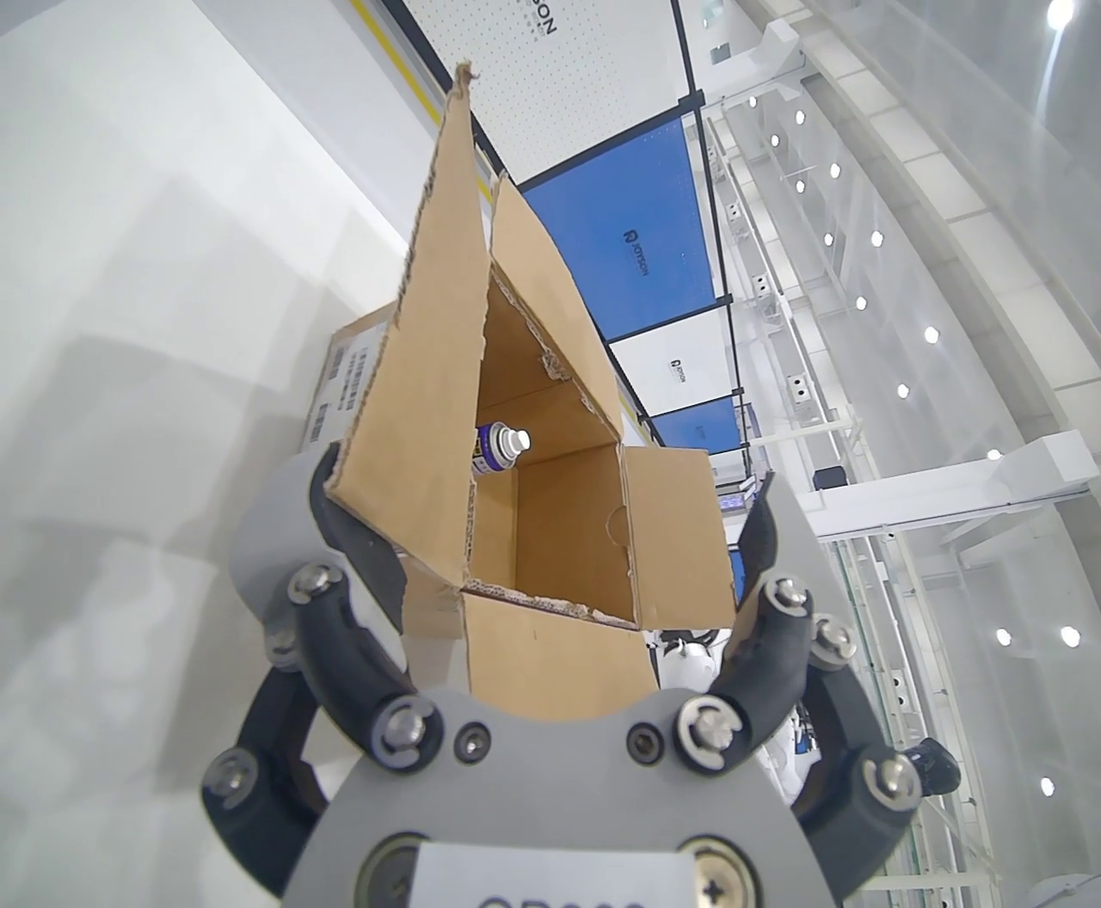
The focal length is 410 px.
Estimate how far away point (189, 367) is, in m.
0.246
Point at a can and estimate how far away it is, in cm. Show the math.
Location: (499, 445)
Edge pixels: (501, 421), (501, 471)
Apparent size = 471 - 421 = 50 px
Actual size: about 5.0 cm
Distance = focal length * actual size / apparent size = 410 * 5.0 / 50 = 41.0 cm
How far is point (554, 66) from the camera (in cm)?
176.9
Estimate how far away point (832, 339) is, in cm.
699.1
